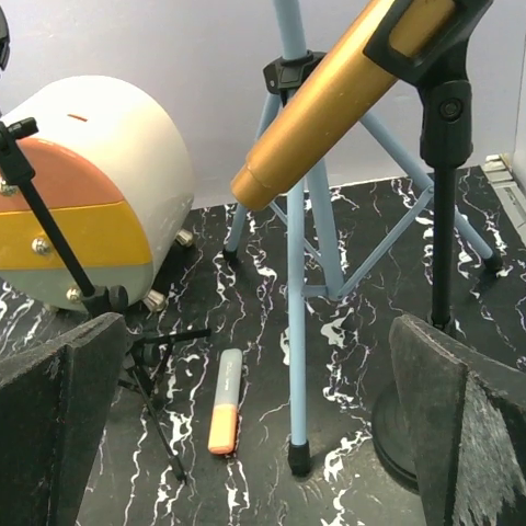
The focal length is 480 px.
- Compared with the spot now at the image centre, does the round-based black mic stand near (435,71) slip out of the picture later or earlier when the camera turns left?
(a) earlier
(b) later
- a
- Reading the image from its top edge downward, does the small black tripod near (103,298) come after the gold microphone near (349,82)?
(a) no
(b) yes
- b
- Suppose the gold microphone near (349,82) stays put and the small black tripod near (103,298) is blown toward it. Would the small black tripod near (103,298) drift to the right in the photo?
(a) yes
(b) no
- a
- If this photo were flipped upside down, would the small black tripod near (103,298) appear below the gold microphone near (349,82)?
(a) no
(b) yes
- a
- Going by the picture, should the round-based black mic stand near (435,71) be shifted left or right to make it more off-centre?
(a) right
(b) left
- a
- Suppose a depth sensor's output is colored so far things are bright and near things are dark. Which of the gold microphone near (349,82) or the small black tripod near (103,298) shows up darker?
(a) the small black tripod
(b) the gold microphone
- b
